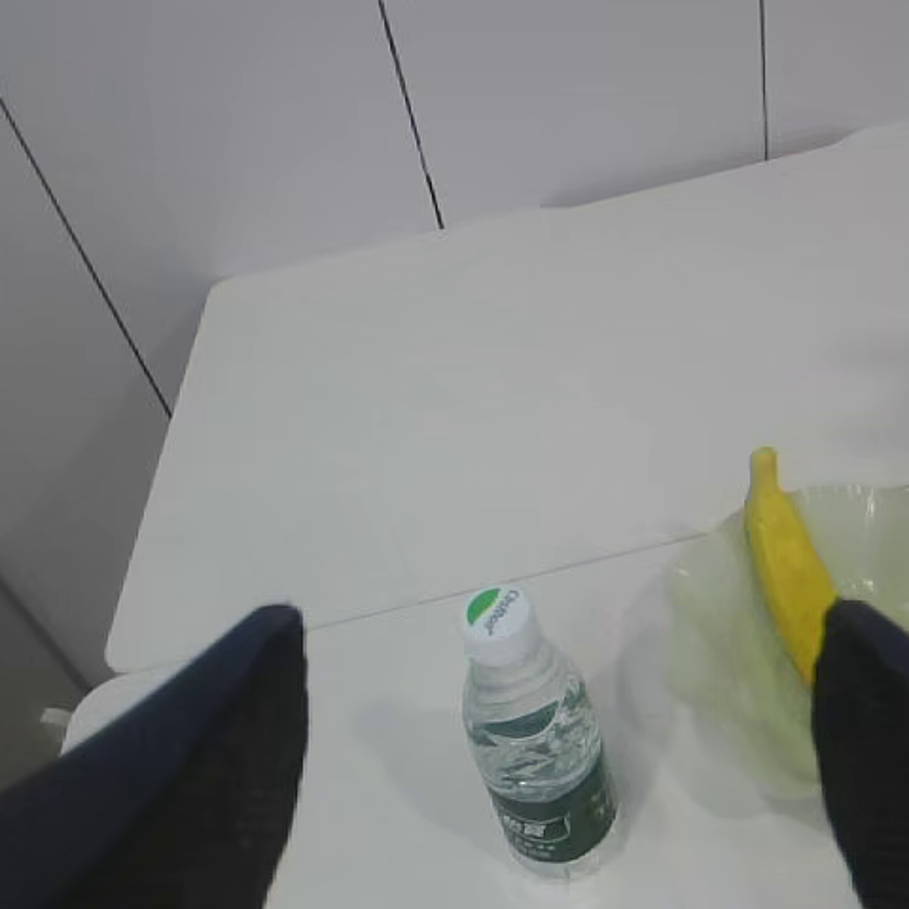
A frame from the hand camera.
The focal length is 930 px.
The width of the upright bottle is 2.3 inches.
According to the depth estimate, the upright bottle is 15.9 inches from the camera.
